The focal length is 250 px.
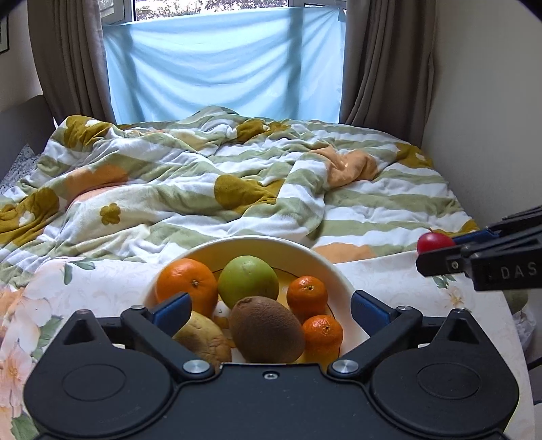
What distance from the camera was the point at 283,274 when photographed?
254 mm

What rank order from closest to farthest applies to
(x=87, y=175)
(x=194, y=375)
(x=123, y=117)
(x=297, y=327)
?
(x=194, y=375), (x=297, y=327), (x=87, y=175), (x=123, y=117)

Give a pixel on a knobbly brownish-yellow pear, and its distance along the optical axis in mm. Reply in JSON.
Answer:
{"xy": [203, 338], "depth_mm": 153}

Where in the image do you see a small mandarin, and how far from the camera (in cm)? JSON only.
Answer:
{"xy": [322, 333], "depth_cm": 18.3}

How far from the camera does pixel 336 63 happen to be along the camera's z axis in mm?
1070

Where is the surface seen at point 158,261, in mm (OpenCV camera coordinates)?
(-233, 52, 484)

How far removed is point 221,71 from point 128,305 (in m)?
1.27

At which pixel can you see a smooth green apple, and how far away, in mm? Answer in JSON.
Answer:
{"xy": [249, 286], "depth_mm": 201}

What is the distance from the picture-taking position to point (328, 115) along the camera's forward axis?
4.213 feet

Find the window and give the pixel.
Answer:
[211,8]

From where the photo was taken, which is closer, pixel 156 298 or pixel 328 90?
pixel 156 298

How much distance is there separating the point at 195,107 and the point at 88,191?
82.0cm

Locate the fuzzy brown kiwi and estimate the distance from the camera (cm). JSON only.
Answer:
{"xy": [268, 330], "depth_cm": 16.4}

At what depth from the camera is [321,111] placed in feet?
4.16

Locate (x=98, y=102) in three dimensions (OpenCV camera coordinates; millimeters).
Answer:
(-930, -723, 983)

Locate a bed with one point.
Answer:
(271, 190)

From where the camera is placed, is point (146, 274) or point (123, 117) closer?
point (146, 274)

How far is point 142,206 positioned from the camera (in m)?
0.59

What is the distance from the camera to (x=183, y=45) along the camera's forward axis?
97.3 cm

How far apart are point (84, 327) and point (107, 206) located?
2.059 feet

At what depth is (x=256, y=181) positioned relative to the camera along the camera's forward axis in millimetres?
705

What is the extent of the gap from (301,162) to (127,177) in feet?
1.79

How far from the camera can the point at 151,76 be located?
107.2 centimetres
